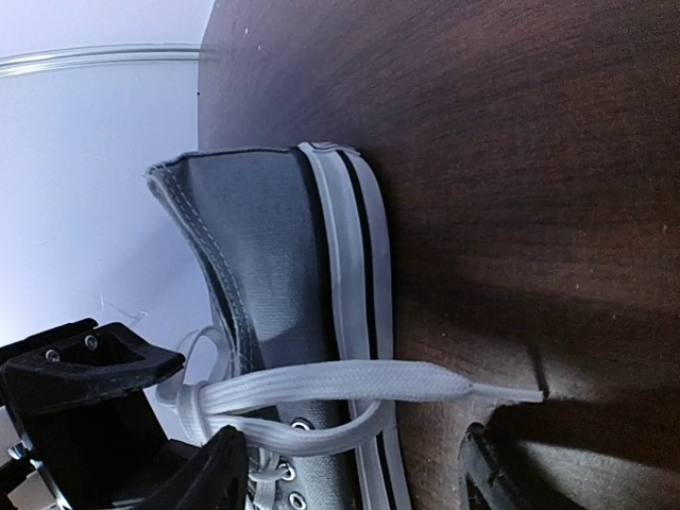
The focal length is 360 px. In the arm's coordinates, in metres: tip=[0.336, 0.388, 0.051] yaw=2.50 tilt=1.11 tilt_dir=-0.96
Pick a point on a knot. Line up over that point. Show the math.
Knot: at (192, 419)
Where the gripper would land: (351, 445)
Gap right in the picture ≈ -0.028 m
Gap up in the picture ≈ 0.002 m
Picture right, in the arm's axes = (cos(yaw), sin(yaw)) = (cos(2.50), sin(2.50)) = (-0.801, 0.598)
Picture up, in the arm's axes = (-sin(yaw), cos(yaw)) = (-0.598, -0.801)
Move = gap right * picture right + gap up * picture up = -0.028 * (-0.801, 0.598) + 0.002 * (-0.598, -0.801) = (0.021, -0.018) m
Goal = tip + move = (0.336, 0.388) + (0.021, -0.018) = (0.357, 0.370) m
Length of the move = sqrt(0.021^2 + (-0.018)^2) = 0.028 m
Lined up before moving (within 0.02 m)? 0.028 >= 0.02, so no
